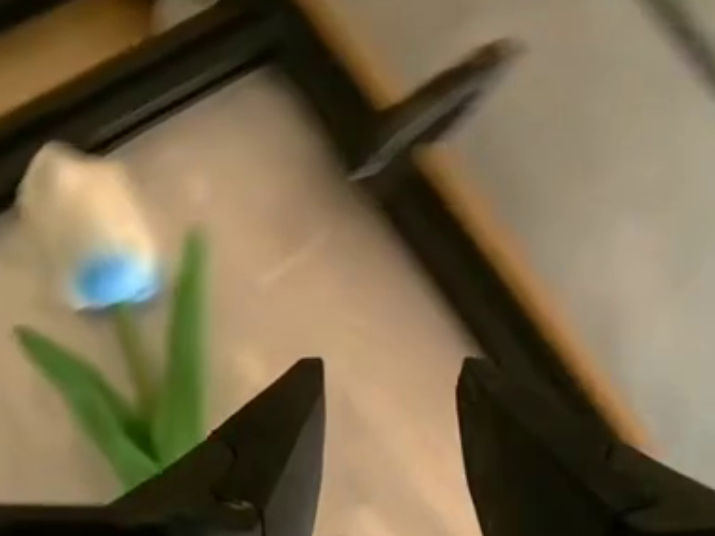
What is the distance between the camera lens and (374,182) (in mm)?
213

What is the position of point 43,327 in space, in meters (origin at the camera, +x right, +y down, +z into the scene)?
(-0.098, 0.019, 0.181)

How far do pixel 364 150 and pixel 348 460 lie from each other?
101 mm

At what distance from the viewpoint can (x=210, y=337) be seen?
19.0 centimetres

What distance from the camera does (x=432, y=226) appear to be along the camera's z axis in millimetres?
214

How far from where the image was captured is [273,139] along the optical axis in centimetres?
20.7

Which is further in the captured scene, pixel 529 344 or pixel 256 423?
pixel 529 344

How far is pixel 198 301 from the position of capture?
0.627 feet

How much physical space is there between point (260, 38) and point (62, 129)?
0.073m

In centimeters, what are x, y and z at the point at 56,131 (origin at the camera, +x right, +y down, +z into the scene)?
(-9.5, -4.3, 18.5)

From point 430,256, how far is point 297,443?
0.144 m

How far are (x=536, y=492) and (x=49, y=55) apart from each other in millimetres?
203

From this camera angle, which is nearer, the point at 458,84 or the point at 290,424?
the point at 290,424

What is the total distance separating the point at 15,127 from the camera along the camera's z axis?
0.587 ft

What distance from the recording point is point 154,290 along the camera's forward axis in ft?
0.623

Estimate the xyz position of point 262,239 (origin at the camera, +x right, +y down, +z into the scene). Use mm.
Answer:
(-32, -9, 199)

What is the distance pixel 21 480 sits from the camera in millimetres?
167

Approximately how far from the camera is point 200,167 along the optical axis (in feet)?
0.656

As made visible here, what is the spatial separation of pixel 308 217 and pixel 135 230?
2.23 inches

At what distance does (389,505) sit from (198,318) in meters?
0.085
